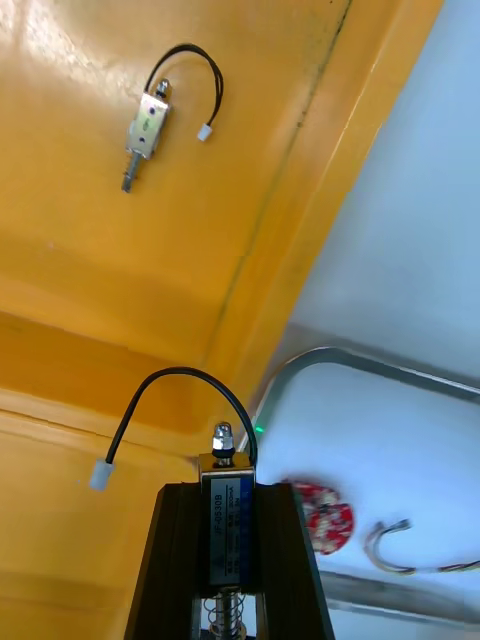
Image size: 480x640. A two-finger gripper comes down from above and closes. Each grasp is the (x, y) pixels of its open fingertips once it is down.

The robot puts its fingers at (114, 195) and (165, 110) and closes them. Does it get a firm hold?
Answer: No

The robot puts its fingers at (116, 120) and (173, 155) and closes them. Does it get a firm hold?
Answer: Yes

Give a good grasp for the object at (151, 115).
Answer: [[113, 124], [176, 153]]

